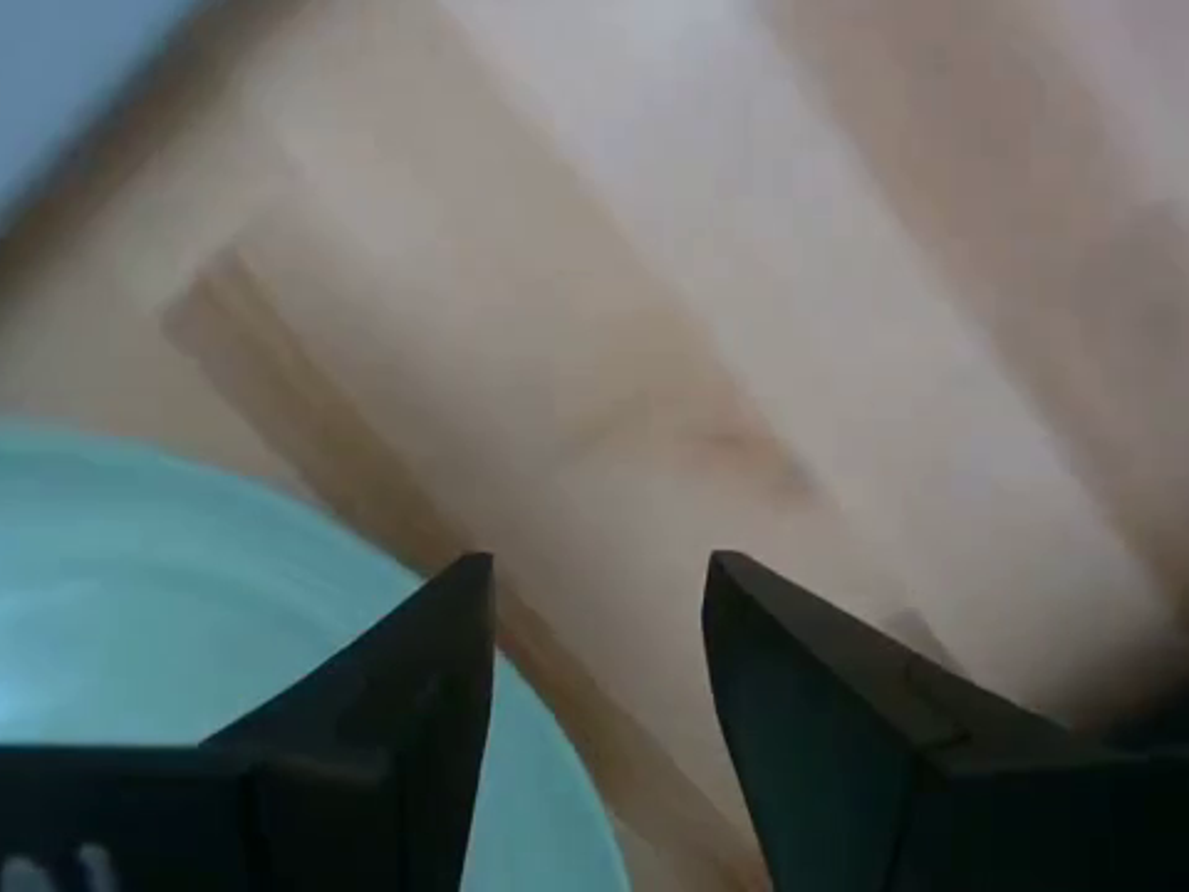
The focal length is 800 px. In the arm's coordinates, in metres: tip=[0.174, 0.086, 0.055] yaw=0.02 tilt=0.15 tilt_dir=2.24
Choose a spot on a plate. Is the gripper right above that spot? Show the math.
Plate: at (6, 583)
Spot straight below the gripper: (601, 453)
Error right in the image ≈ -0.143 m
Error up in the image ≈ -0.034 m
Image right, in the arm's axes = (cos(yaw), sin(yaw)) = (cos(0.02), sin(0.02)) = (1.000, 0.020)
Image up, in the arm's axes = (-sin(yaw), cos(yaw)) = (-0.020, 1.000)
Move = error right × image right + error up × image up = -0.143 × (1.000, 0.020) + (-0.034) × (-0.020, 1.000) = (-0.142, -0.037) m
Target = tip + move = (0.174, 0.086) + (-0.142, -0.037) = (0.032, 0.049) m
Length of the move = √((-0.142)² + (-0.037)²) = 0.147 m
Lined up (within 0.02 m)? 0.147 ≥ 0.02, so no
